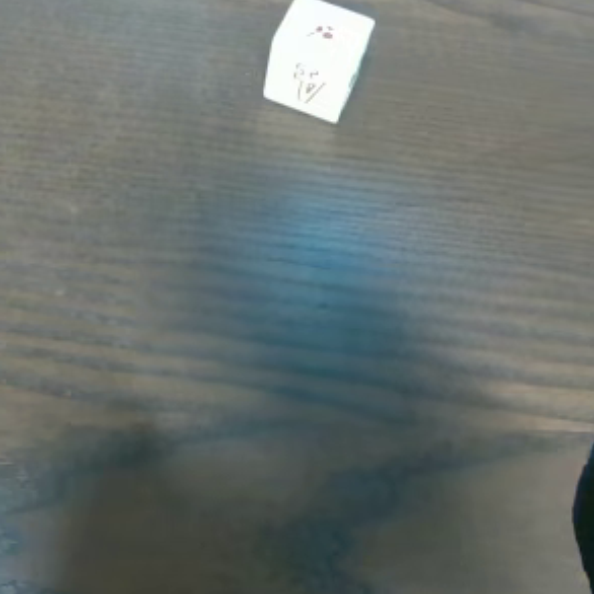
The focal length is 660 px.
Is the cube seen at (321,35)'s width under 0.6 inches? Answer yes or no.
No.
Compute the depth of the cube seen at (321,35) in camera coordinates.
9 inches.
